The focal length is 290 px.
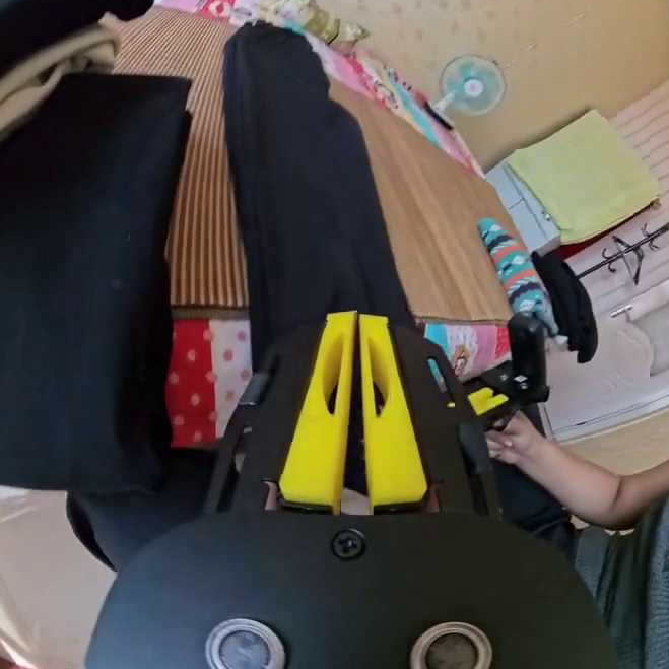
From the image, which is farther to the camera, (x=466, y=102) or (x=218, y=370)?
(x=466, y=102)

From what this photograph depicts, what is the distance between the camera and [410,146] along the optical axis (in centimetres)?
75.0

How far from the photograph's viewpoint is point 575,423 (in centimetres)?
191.2

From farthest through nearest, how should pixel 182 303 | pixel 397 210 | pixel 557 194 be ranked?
1. pixel 557 194
2. pixel 397 210
3. pixel 182 303

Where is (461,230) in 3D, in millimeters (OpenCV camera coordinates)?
(340, -279, 692)

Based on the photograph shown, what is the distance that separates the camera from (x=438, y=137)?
40.98 inches

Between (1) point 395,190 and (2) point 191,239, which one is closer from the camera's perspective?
(2) point 191,239

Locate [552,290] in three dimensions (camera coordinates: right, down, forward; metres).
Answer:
(0.793, -0.154, 0.845)

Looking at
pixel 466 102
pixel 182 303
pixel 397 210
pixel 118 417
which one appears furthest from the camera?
pixel 466 102

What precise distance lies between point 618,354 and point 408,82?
2.541 m

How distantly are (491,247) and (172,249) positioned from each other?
0.848 meters

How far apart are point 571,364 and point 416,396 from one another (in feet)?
9.036

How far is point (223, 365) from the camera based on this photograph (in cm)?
22.8

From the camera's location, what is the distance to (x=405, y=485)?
63 mm

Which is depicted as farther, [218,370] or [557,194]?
[557,194]

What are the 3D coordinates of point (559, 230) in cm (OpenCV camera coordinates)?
(164.7, -75.5, 160.2)

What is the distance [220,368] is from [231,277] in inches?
3.24

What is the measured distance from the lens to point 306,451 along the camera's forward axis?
71 mm

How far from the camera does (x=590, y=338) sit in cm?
78.0

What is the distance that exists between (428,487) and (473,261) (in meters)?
0.715

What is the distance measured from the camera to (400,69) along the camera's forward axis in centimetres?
115.4

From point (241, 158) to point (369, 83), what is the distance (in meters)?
0.959

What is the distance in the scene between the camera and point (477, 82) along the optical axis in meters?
1.033
